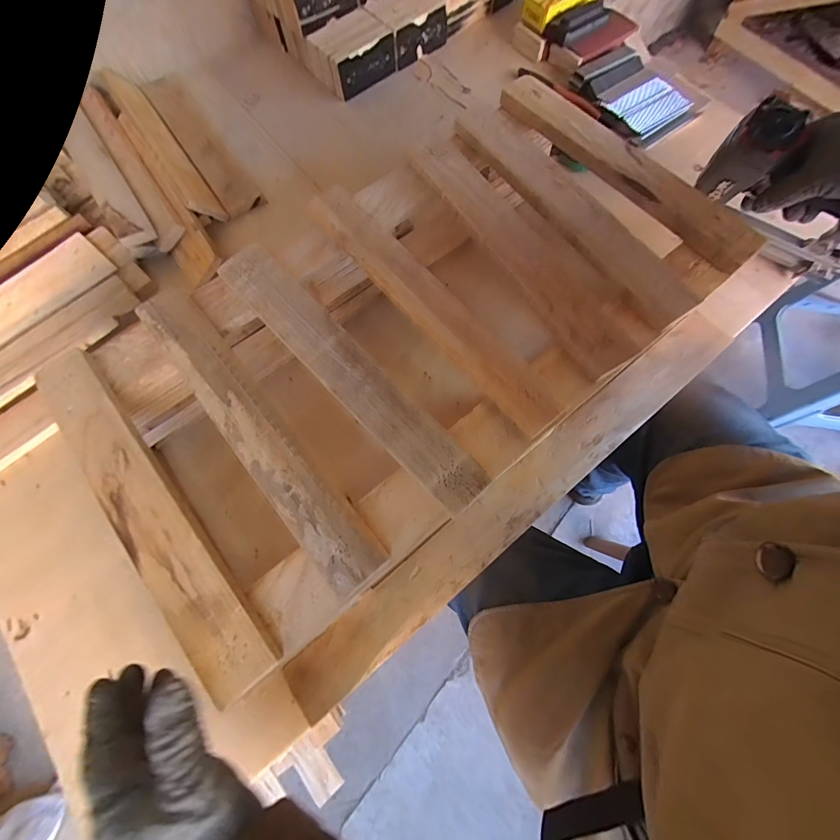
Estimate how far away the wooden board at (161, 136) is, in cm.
59.8
